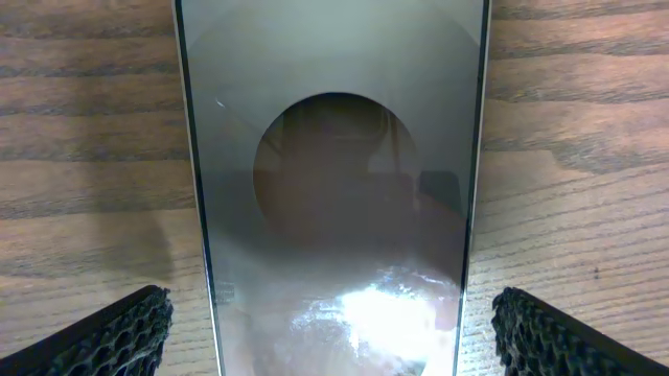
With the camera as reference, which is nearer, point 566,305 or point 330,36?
point 330,36

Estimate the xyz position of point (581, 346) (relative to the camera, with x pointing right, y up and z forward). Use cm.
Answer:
(4.9, -3.2, 6.7)

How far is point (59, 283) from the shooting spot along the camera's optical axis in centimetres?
10.4

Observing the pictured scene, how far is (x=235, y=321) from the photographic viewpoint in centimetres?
10.8

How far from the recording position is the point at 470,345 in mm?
120

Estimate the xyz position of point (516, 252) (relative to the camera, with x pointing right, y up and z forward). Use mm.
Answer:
(60, -21, 113)

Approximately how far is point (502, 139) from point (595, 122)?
30 mm

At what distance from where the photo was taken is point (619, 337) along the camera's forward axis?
124 millimetres

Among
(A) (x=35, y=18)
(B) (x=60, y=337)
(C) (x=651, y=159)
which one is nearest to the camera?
(B) (x=60, y=337)

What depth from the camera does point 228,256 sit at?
0.336 ft

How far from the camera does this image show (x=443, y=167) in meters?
0.10

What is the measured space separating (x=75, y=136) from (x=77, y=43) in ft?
0.08

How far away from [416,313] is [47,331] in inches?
4.70

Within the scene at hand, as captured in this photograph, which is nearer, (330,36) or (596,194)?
(330,36)

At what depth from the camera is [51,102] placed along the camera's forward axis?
91 mm

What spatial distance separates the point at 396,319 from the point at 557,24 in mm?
101

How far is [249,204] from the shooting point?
0.324 ft

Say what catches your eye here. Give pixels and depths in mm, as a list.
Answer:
- phone [335, 338]: 110 mm
